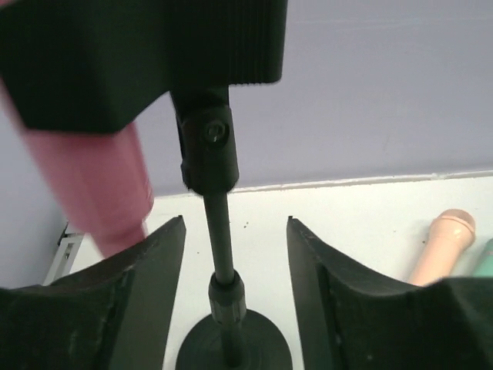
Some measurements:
Question: So how far away from us is the peach microphone in this picture?
Answer: approx. 35.7 cm

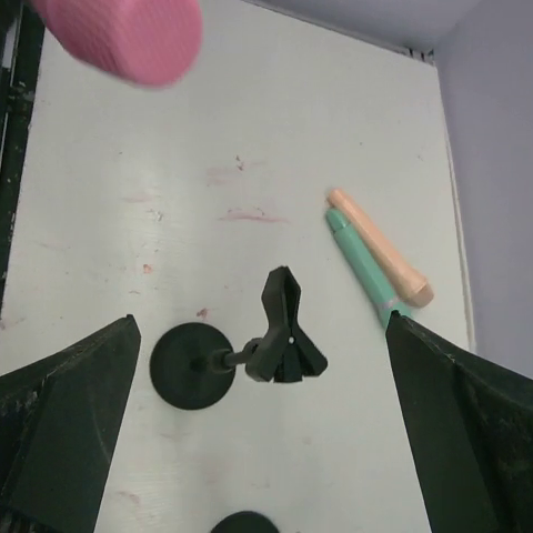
Question: So how far away from us is the pink microphone in this picture?
Answer: approx. 14.0 cm

